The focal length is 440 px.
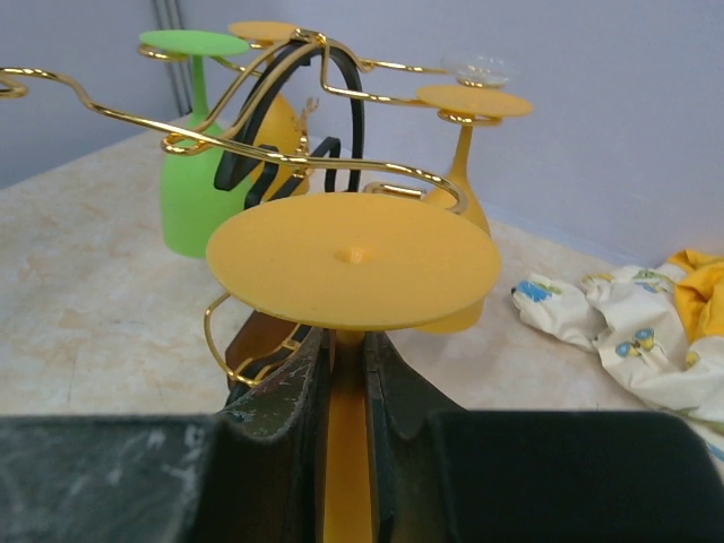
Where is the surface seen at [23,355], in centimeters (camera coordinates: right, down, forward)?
(-33.8, 8.0, 43.7)

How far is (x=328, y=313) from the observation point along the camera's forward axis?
3.58 inches

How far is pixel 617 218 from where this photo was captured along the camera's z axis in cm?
57.9

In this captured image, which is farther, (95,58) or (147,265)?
(95,58)

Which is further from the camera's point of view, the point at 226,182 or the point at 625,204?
the point at 625,204

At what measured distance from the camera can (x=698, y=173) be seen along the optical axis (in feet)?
1.646

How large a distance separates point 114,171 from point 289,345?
0.501 m

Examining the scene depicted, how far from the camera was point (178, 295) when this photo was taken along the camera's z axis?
1.665 ft

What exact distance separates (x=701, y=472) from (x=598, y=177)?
618 millimetres

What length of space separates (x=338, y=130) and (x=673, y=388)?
0.606 meters

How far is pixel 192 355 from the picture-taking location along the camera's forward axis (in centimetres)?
44.6

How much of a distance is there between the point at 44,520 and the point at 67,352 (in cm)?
50.0

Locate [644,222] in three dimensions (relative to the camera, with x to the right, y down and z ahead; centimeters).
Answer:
(36.1, -6.8, 56.2)

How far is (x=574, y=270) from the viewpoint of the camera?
1.870 ft

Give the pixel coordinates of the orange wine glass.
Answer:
(353, 258)

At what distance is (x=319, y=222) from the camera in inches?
5.03

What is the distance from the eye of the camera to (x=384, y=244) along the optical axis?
0.118 meters

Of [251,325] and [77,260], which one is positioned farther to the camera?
[77,260]
